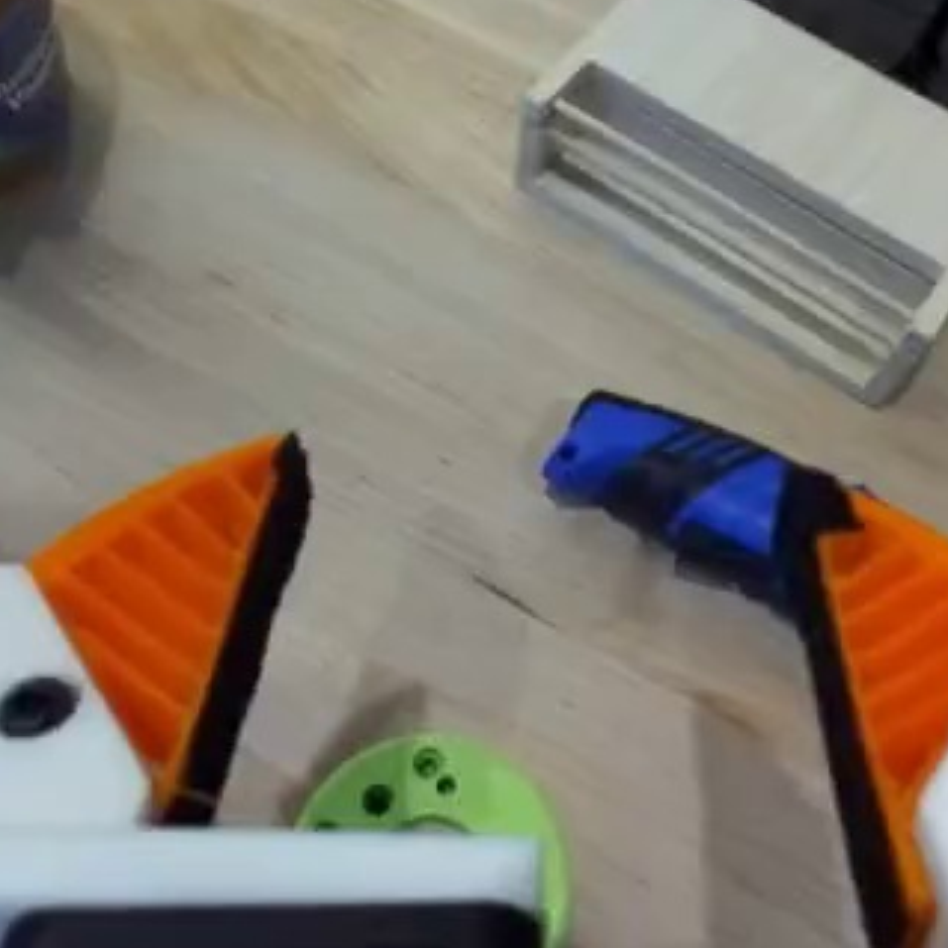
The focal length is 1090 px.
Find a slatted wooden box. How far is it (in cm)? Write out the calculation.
Pixel: (777, 176)
Endpoints: (690, 287), (831, 49)
Span in the image = sqrt((831 - 690)^2 + (287 - 49)^2) = 277 px
Real span: about 11.7 cm
Depth = focal length * real span / span in the image = 1090 * 11.7 / 277 = 46.0 cm
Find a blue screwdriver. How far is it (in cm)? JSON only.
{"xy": [687, 485], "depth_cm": 38.1}
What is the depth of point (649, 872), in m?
0.355
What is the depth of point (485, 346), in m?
0.439
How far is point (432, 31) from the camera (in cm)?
51.5
